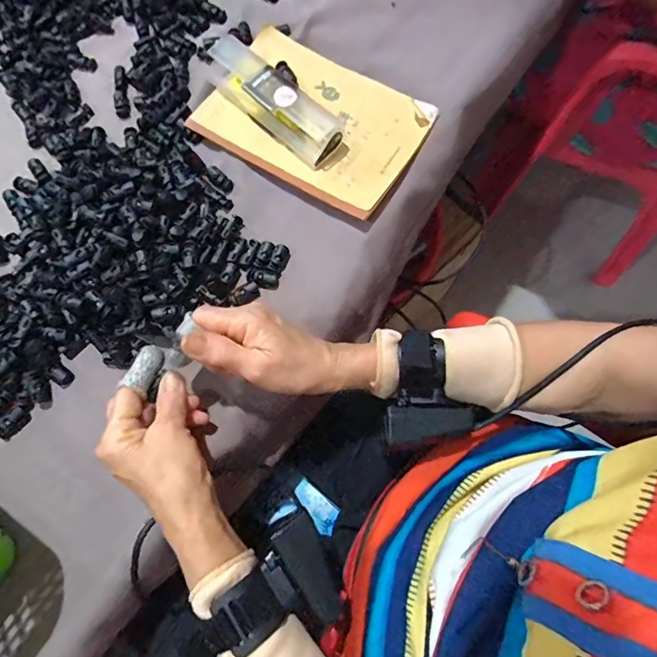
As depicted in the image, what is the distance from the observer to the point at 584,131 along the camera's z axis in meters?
0.667

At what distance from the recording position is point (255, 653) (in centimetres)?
26.9

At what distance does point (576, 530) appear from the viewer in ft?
0.782

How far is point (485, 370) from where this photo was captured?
13.63 inches

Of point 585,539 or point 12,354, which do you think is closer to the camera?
point 585,539

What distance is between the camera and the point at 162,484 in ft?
0.965

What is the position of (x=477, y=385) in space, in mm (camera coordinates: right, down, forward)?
(116, 44, 353)

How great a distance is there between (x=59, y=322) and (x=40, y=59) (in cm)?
30.4

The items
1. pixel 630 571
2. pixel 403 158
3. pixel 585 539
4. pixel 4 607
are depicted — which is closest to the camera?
pixel 630 571

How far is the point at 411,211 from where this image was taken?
0.453 m

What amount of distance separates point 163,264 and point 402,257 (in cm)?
22.5

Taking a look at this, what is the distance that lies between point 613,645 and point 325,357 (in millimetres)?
224

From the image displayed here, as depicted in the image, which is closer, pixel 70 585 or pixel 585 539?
pixel 585 539

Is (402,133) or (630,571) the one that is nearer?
(630,571)

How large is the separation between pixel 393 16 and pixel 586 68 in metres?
0.268

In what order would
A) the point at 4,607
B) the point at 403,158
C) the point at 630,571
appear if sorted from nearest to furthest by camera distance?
1. the point at 630,571
2. the point at 4,607
3. the point at 403,158

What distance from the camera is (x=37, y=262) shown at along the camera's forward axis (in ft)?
1.323

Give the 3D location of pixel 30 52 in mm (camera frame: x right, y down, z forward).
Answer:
(-312, -289, 477)

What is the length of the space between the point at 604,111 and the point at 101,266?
0.661 m

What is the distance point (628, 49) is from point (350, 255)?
435mm

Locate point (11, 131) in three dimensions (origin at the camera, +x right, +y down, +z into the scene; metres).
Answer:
(-0.321, -0.199, 0.461)

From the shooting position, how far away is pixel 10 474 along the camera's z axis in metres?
0.360

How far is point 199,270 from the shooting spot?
0.401 metres
